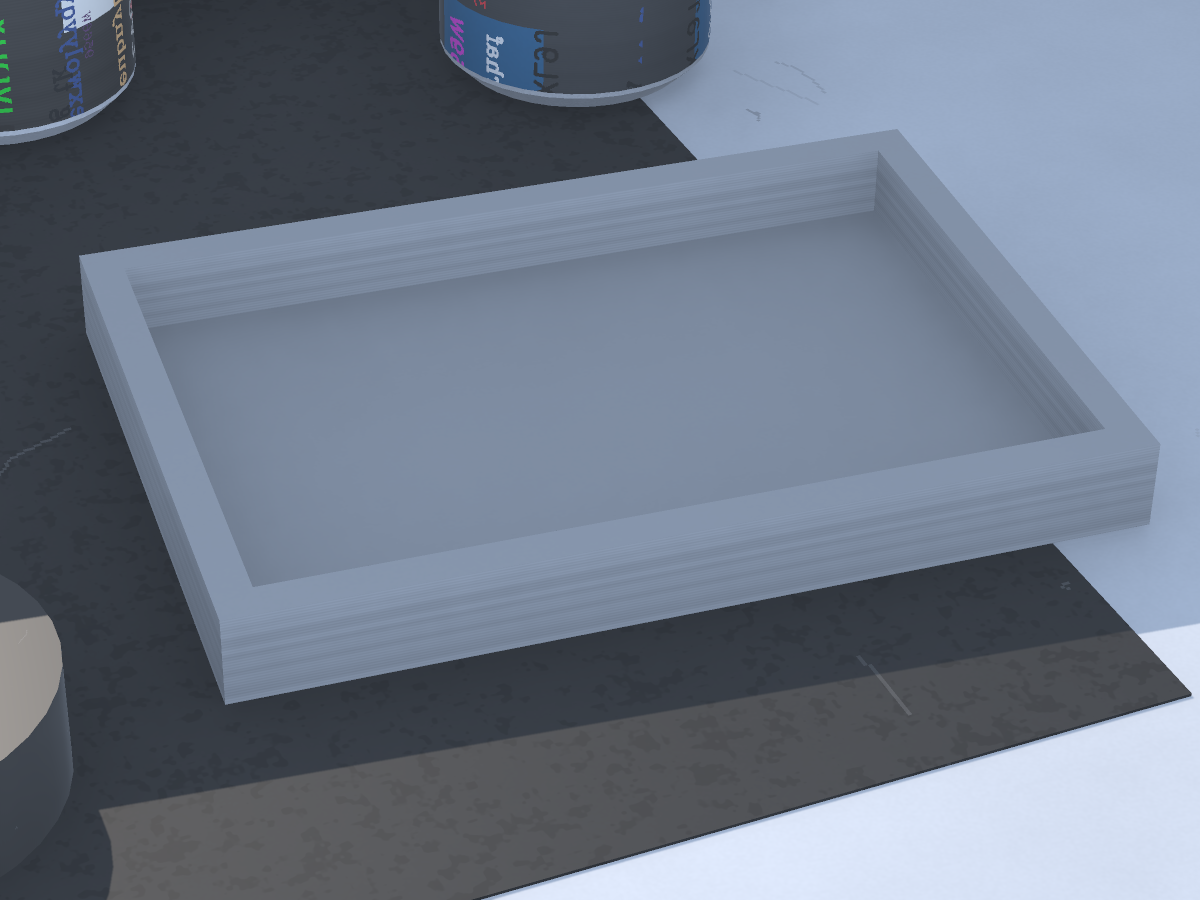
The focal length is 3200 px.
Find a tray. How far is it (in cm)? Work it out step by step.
Pixel: (594, 408)
Edges: (142, 482), (1044, 306)
Apparent size = sqrt((1044 - 142)^2 + (482 - 306)^2) = 919 px
Real size ≈ 15.0 cm
Distance = focal length * real size / apparent size = 3200 * 15.0 / 919 = 52.2 cm
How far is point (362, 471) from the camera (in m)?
0.507
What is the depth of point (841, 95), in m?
0.619
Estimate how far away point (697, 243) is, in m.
0.566
